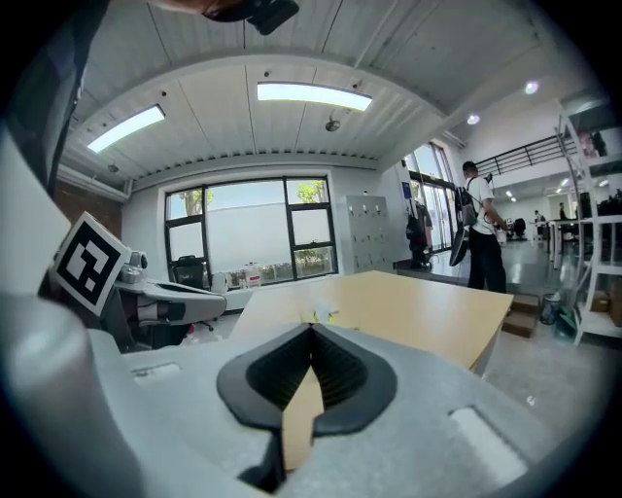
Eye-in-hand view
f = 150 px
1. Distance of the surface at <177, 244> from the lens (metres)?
Approximately 2.360 m.
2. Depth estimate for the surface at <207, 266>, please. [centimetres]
The camera is 252.4 cm from the surface at <207, 266>.
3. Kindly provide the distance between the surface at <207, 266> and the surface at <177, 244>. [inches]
~32.0 in
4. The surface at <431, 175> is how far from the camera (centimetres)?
I'd estimate 389.1 cm.
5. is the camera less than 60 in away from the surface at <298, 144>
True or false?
False.
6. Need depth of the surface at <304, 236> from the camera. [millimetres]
I'd estimate 2991 mm.
